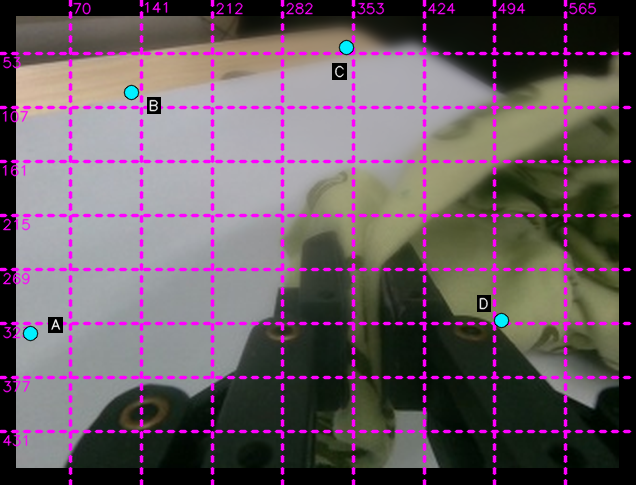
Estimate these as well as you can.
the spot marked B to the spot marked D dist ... 32 centimeters
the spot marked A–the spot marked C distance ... 46 centimeters
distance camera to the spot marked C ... 50 centimeters
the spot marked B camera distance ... 33 centimeters
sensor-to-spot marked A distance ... 16 centimeters
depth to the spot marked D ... 17 centimeters
